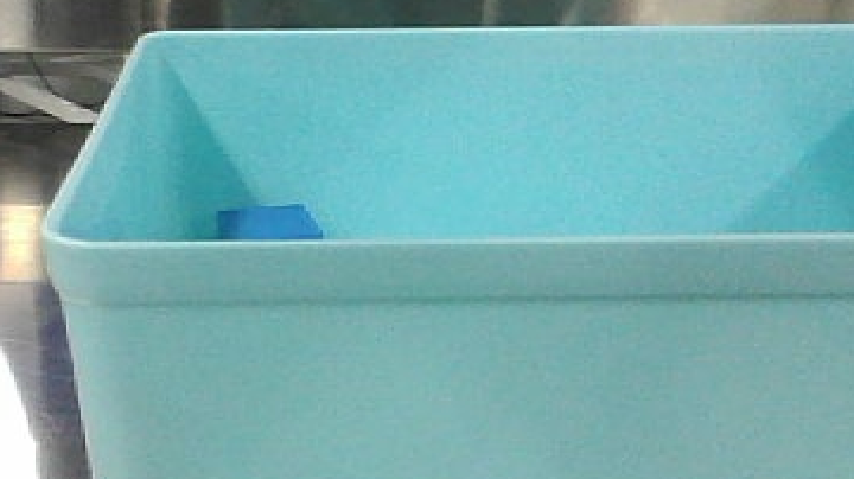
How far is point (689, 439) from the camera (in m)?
0.273
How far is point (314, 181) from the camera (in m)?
0.483
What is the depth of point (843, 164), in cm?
48.2
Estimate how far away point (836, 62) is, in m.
0.469
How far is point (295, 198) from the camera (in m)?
0.484
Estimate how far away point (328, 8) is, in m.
0.687
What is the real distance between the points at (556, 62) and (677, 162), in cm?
6.7
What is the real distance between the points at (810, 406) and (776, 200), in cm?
24.4
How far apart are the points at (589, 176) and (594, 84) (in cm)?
3.7
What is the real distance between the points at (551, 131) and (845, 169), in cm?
12.5
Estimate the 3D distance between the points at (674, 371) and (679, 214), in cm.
24.1
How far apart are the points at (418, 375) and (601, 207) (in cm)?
24.9
